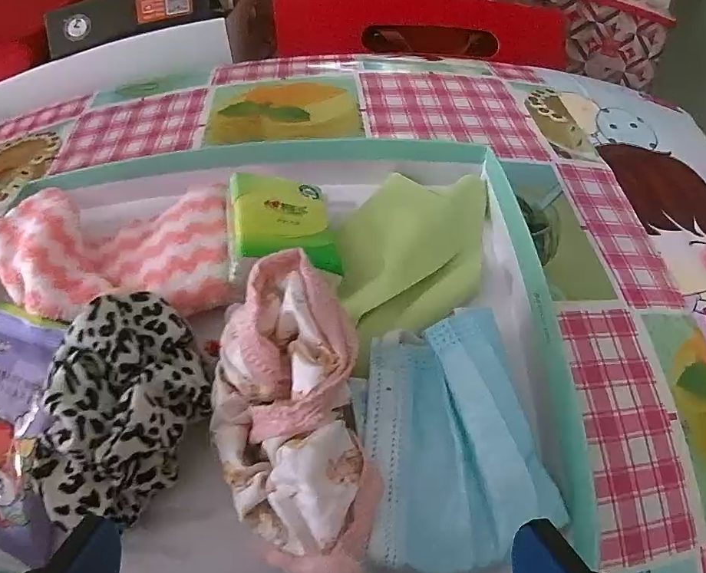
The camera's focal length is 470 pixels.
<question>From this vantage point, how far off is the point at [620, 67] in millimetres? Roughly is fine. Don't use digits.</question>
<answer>Five hundred thirty-nine millimetres.</answer>
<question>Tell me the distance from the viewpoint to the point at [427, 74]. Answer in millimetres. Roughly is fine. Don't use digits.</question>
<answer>Three hundred seventy millimetres.</answer>
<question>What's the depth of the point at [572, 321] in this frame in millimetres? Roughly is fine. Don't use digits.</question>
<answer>Two hundred fifteen millimetres.</answer>
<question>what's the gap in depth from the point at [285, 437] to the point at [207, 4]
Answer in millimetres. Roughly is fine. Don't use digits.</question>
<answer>Two hundred seventy-four millimetres.</answer>
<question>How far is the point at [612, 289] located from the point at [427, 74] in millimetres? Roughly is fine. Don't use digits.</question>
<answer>Two hundred forty millimetres.</answer>
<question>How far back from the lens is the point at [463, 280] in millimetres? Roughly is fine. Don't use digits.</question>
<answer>Two hundred eighteen millimetres.</answer>
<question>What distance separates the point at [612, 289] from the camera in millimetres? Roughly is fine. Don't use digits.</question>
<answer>Two hundred twenty-eight millimetres.</answer>
